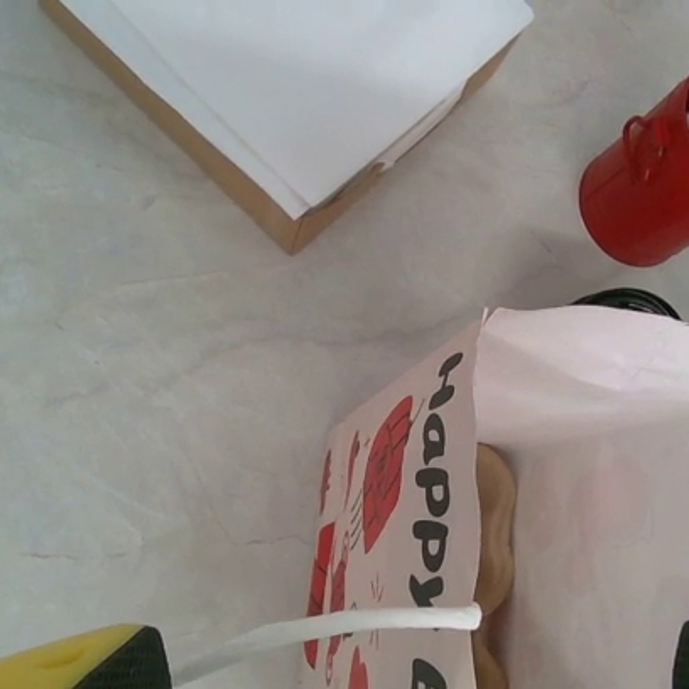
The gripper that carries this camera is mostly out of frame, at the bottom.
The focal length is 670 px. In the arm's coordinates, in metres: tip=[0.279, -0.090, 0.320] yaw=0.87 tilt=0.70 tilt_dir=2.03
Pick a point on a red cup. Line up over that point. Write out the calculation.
Red cup: at (652, 198)
Going straight down, the gripper lands at: (246, 562)
Error right in the picture ≈ 0.231 m
Error up in the picture ≈ 0.218 m
Picture right, in the arm's axes = (cos(yaw), sin(yaw)) = (cos(0.87), sin(0.87)) = (0.645, 0.764)
Picture up, in the arm's axes = (-sin(yaw), cos(yaw)) = (-0.764, 0.645)
Move = error right · picture right + error up · picture up = 0.231 · (0.645, 0.764) + 0.218 · (-0.764, 0.645) = (-0.018, 0.317) m
New position = tip + move = (0.279, -0.090) + (-0.018, 0.317) = (0.261, 0.227) m
Length of the move = √((-0.018)² + 0.317²) = 0.318 m
Lined up to begin with (within 0.02 m)? 0.318 ≥ 0.02, so no
